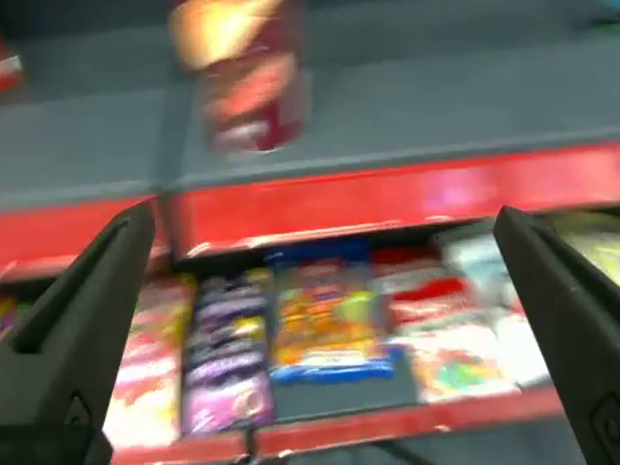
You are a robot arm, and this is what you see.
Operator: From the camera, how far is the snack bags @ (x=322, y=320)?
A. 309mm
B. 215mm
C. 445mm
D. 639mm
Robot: D.
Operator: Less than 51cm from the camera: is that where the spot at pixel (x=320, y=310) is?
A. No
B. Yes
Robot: A.
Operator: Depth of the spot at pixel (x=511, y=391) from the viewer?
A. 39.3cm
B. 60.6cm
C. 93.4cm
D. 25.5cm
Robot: B.
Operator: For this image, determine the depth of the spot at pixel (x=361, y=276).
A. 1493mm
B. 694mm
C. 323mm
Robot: B.
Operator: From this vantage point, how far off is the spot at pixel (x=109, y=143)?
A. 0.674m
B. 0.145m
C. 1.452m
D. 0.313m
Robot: D.
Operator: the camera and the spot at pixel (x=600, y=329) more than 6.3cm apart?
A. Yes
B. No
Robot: A.
